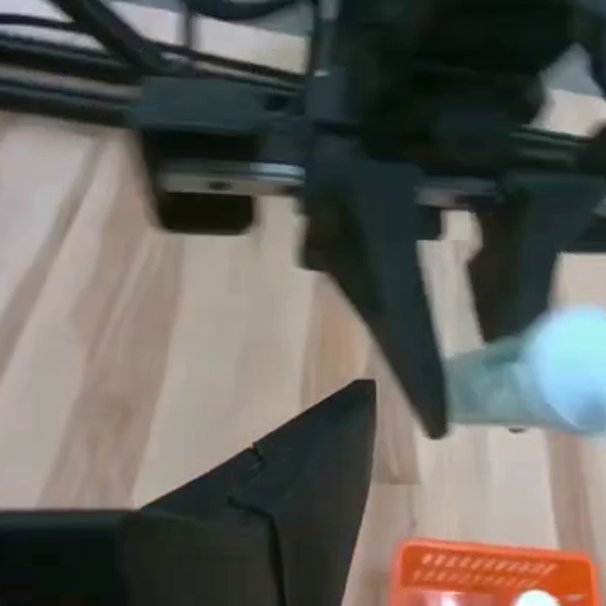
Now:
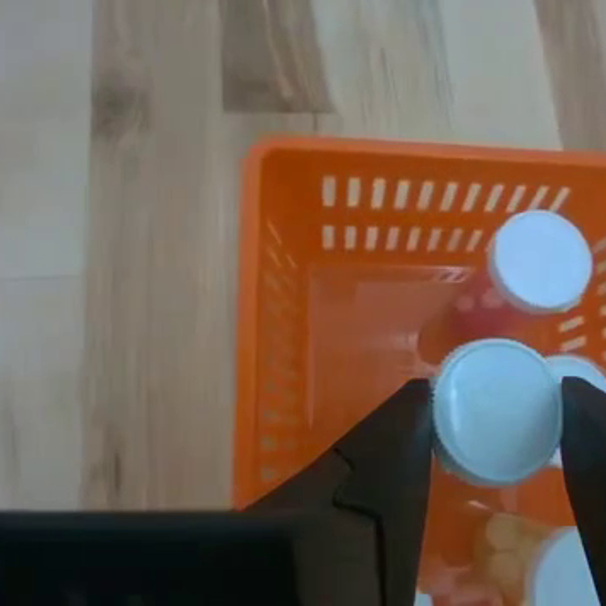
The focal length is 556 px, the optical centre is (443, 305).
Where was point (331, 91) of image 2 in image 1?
[420, 470]
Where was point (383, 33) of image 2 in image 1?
[452, 432]
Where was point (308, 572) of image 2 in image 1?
on the gripper
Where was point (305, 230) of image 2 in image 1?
[407, 573]
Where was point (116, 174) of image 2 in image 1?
hidden
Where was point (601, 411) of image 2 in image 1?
on the gripper
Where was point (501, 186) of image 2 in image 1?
[517, 562]
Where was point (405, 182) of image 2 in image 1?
[468, 559]
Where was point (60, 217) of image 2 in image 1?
hidden
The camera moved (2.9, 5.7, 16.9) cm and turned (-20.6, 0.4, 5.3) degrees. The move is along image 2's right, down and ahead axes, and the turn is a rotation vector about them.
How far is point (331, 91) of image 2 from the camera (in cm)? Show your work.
Same point in image 1: (420, 470)
Lens distortion: small
Corrected for the turn = (420, 470) rotated by (20.6, -0.4, -5.3) degrees = (423, 267)
Parallax in y = 267 − 91 = 176 px
Pixels from centre = 267 − 305 = -38 px
Depth = (focal length × move down − pixels from centre × move ahead) ÷ parallax = (556 × 5.7 − (-38) × 16.9) ÷ 176 = (3169.2 − (-642.2)) ÷ 176 = 3811.4 ÷ 176 = 21.7 cm
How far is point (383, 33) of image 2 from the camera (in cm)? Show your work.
Same point in image 1: (452, 432)
Lens distortion: small
Corrected for the turn = (452, 432) rotated by (20.6, -0.4, -5.3) degrees = (450, 229)
Parallax in y = 229 − 33 = 196 px
Pixels from centre = 229 − 305 = -76 px
Depth = (focal length × move down − pixels from centre × move ahead) ÷ parallax = (556 × 5.7 − (-76) × 16.9) ÷ 196 = (3169.2 − (-1284.4)) ÷ 196 = 4453.6 ÷ 196 = 22.7 cm
